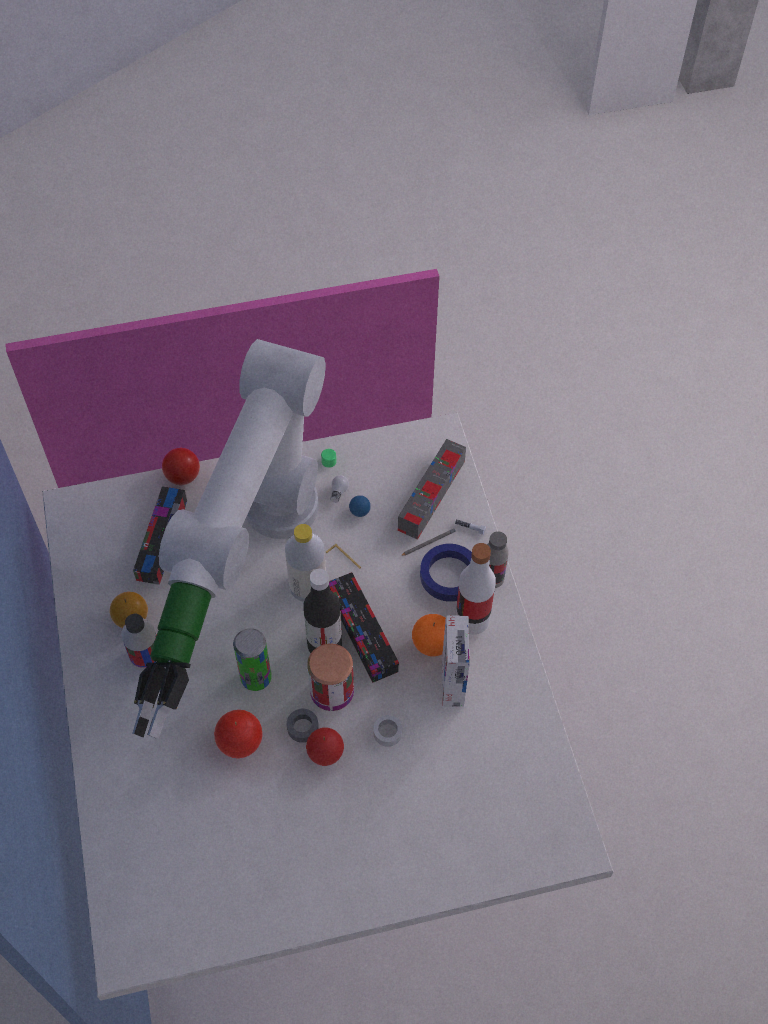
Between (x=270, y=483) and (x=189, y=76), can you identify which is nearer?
(x=270, y=483)

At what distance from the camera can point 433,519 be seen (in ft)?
7.60

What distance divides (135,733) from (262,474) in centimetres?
45.9

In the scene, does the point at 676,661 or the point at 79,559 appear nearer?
the point at 79,559

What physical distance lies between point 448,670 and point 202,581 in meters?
0.41

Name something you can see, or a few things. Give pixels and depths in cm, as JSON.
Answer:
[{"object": "box", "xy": [154, 534], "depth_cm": 225.3}]

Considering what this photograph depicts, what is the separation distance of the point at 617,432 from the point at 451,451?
1.32m

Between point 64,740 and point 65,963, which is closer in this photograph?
point 65,963

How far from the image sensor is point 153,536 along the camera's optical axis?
2251 millimetres

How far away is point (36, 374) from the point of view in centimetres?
238.5

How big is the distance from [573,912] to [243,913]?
44.40 inches

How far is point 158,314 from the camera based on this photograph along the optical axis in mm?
3777

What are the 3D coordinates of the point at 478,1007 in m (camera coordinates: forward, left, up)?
(2.702, -0.203, -1.064)

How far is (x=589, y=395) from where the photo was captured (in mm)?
3613

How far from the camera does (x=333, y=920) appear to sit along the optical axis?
192.0 centimetres

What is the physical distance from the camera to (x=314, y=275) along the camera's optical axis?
3.87m

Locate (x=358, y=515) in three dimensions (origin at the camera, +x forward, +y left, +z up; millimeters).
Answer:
(2300, 47, -6)

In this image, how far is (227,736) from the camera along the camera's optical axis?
2012mm
